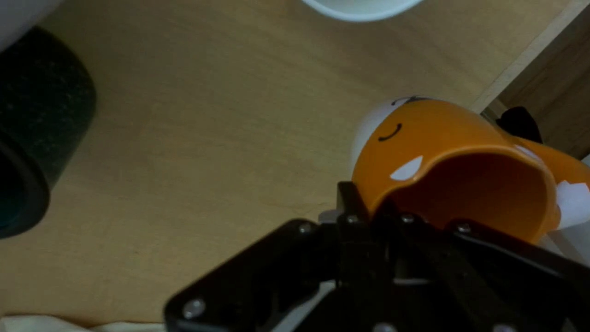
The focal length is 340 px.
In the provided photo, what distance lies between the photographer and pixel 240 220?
33.7 centimetres

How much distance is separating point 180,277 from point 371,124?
32.2cm

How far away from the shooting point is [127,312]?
1.424 ft

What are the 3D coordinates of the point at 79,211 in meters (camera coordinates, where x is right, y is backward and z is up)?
(-0.199, -0.308, -0.040)

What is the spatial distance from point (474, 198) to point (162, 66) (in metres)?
0.208

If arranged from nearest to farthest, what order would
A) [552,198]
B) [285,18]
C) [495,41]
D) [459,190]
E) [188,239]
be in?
[552,198], [459,190], [285,18], [495,41], [188,239]

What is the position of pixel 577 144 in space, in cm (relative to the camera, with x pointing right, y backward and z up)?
(124.4, -150.4, 10.3)

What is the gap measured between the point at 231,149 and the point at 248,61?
0.078 metres

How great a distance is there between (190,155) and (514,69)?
26.0cm

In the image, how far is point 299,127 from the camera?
0.270 m

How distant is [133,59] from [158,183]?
113mm

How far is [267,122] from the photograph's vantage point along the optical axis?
264 millimetres

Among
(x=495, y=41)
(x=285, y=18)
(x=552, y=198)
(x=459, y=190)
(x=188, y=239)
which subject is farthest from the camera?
(x=188, y=239)

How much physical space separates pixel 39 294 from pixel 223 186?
278 mm

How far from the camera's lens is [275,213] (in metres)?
0.335

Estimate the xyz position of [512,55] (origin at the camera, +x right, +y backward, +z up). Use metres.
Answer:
(0.156, -0.246, 0.082)

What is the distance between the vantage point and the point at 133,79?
0.231 meters

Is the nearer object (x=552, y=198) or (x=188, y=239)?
(x=552, y=198)

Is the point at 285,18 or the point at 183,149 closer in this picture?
the point at 285,18

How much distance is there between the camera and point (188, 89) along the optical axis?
0.239 meters

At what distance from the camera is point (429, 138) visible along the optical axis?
133 millimetres

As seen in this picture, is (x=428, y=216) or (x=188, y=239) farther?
(x=188, y=239)

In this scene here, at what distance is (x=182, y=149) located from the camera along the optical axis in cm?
27.3
